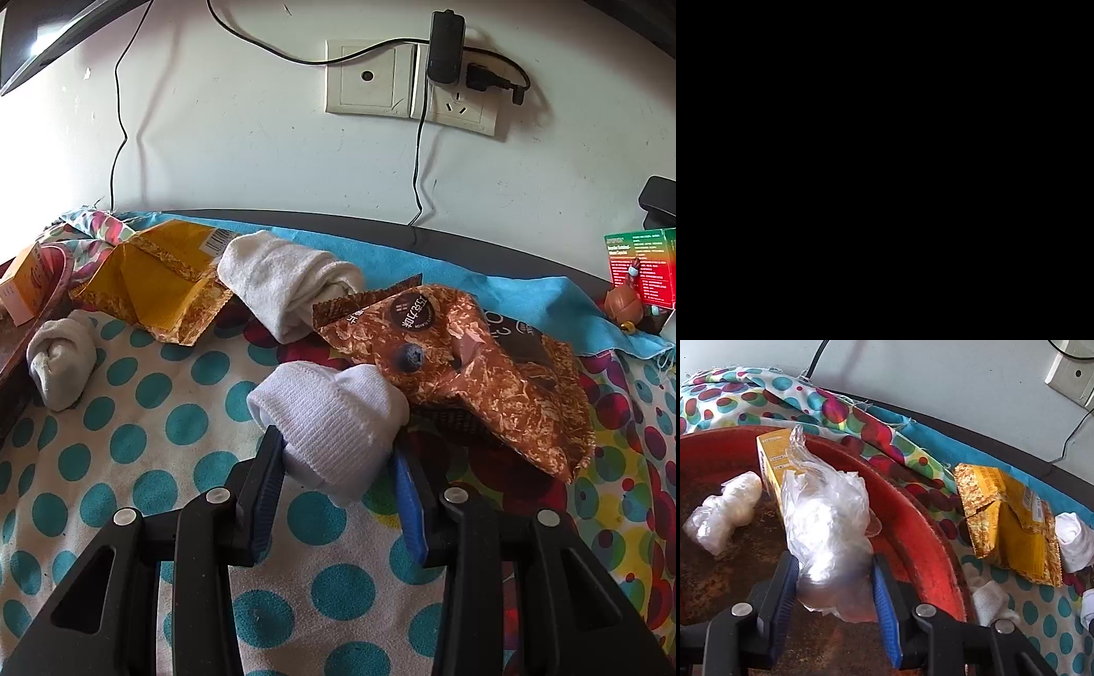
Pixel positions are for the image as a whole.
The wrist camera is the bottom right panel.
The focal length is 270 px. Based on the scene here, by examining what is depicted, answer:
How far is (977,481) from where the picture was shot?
0.815ft

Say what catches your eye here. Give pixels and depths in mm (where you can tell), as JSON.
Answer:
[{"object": "clear plastic bag", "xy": [824, 527]}, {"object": "round red tray", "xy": [929, 535], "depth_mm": 199}]

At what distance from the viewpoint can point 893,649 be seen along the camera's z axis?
7.5 cm

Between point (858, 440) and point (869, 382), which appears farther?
point (869, 382)

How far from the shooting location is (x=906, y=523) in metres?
0.214

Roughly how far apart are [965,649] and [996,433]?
375 millimetres

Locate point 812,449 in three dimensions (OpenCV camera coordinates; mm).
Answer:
(-65, -50, 221)

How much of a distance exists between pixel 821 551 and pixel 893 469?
16.8 centimetres

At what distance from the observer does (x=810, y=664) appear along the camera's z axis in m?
0.151

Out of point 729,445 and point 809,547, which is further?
point 729,445

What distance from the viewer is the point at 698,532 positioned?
141mm

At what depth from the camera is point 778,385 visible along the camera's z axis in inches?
10.19

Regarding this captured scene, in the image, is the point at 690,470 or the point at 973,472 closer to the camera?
the point at 690,470

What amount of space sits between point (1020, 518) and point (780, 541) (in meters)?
0.224

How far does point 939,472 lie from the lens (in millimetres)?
273

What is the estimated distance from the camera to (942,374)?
1.055 ft

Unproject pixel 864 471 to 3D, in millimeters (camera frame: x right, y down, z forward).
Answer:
(-18, -30, 218)
